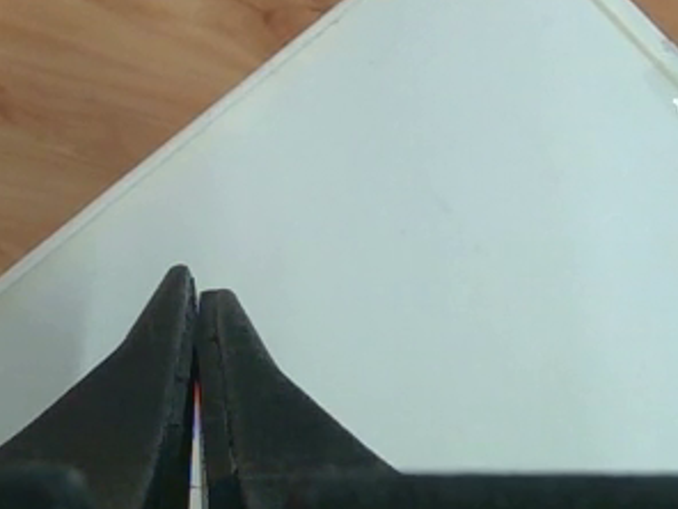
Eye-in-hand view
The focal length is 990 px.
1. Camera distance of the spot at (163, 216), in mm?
190mm
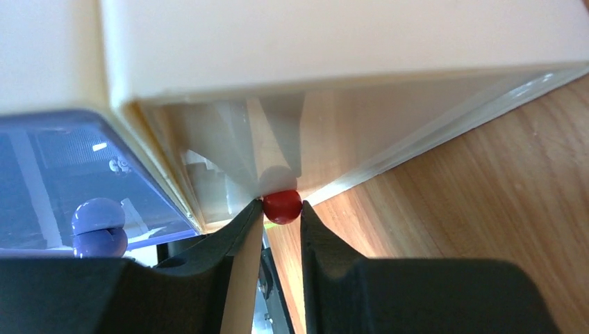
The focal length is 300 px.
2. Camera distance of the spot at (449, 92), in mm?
61mm
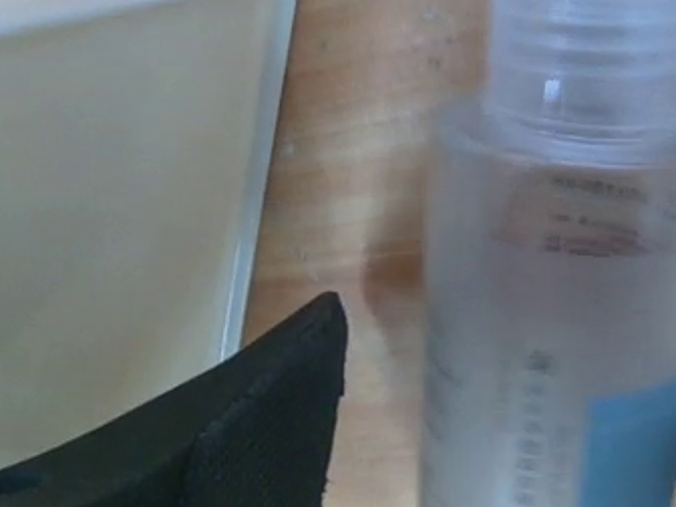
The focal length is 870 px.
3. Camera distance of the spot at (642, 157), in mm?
104mm
